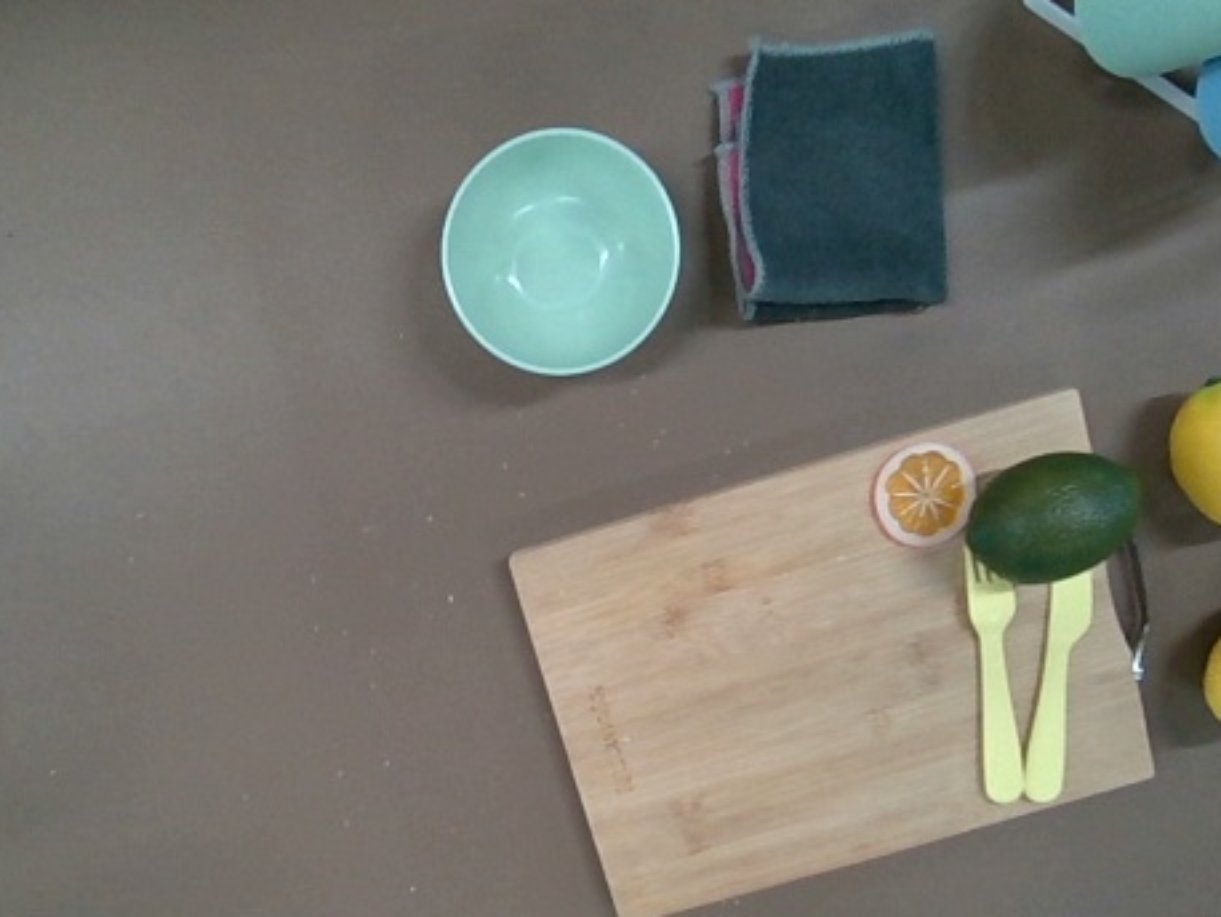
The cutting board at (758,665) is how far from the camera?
59.6 cm
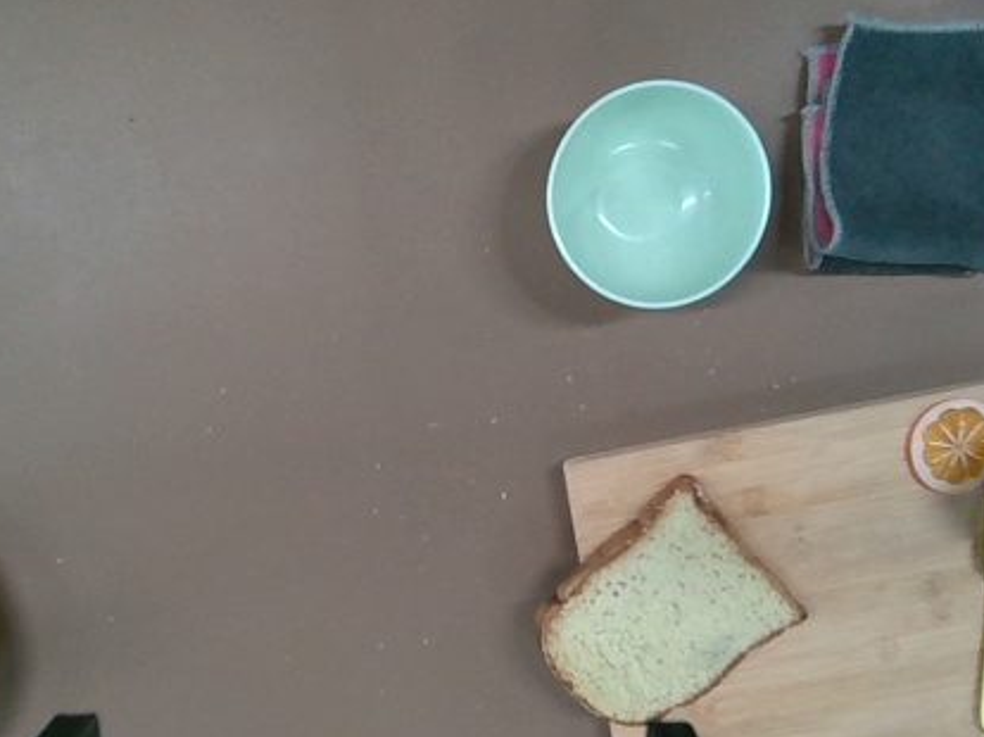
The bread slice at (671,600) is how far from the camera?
55.4 cm
